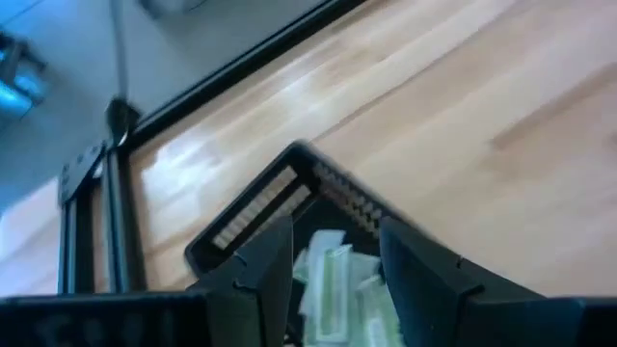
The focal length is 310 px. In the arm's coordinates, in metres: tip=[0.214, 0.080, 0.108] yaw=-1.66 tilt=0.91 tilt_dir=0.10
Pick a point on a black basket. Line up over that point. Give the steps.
Black basket: pixel (303, 188)
Where the gripper would land: (367, 291)
Offset right in the picture ~ -0.042 m
Offset up in the picture ~ 0.079 m
Picture right, in the arm's axes = (cos(yaw), sin(yaw)) = (cos(-1.66), sin(-1.66)) = (-0.089, -0.996)
Picture up, in the arm's axes = (-sin(yaw), cos(yaw)) = (0.996, -0.089)
Move = offset right * picture right + offset up * picture up = -0.042 * (-0.089, -0.996) + 0.079 * (0.996, -0.089) = (0.082, 0.035) m
Target = tip + move = (0.214, 0.080) + (0.082, 0.035) = (0.296, 0.115) m
Length of the move = sqrt(0.082**2 + 0.035**2) = 0.089 m
Lined up to begin with (within 0.02 m)? 0.089 >= 0.02, so no
